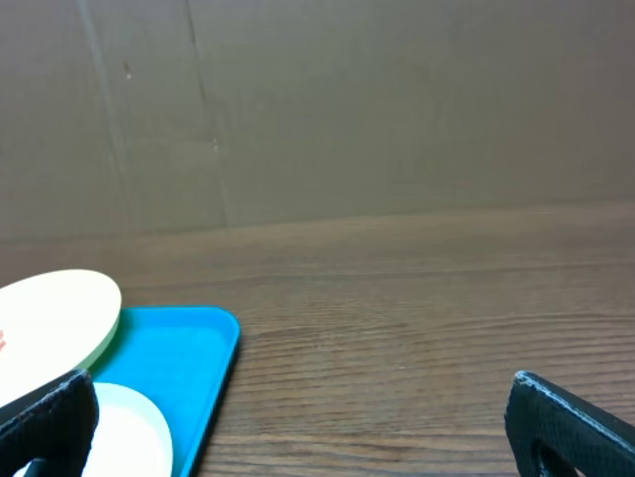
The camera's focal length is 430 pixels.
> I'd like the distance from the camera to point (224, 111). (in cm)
57.2
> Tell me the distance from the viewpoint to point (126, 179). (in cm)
62.2
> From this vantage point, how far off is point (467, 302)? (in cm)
41.7
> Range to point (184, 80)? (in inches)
21.9
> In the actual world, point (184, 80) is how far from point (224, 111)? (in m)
0.065
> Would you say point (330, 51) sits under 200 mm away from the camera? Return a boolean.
False
